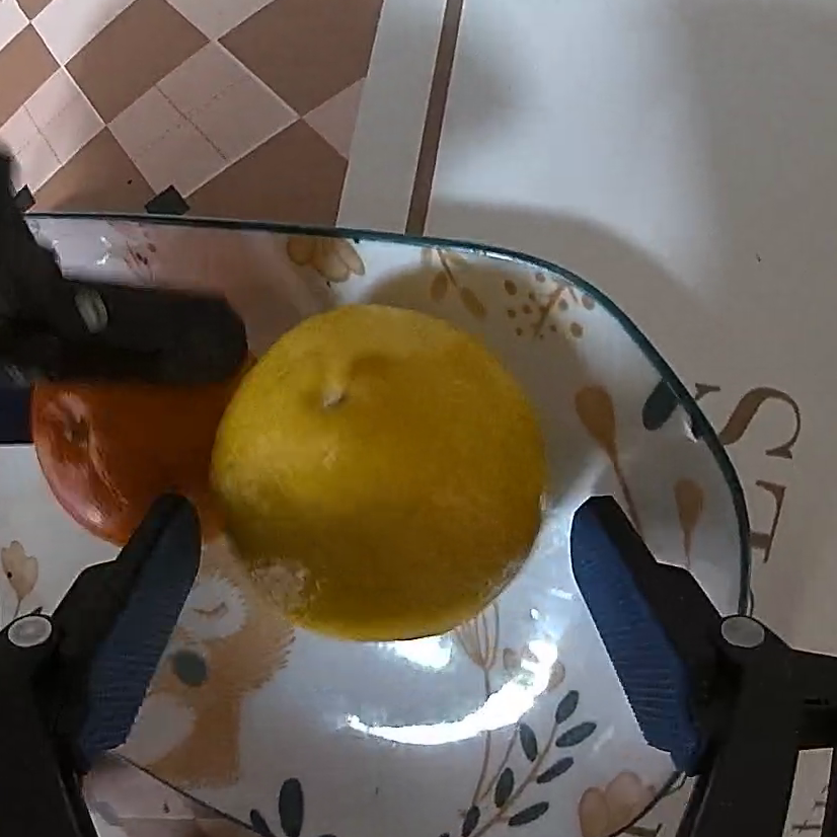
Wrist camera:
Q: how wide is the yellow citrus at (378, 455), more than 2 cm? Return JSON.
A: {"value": true}
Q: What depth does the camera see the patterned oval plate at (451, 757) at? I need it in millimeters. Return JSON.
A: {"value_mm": 131}
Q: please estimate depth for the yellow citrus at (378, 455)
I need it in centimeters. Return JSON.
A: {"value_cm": 9.2}
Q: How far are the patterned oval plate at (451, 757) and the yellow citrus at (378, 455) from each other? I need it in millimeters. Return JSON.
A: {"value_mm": 98}
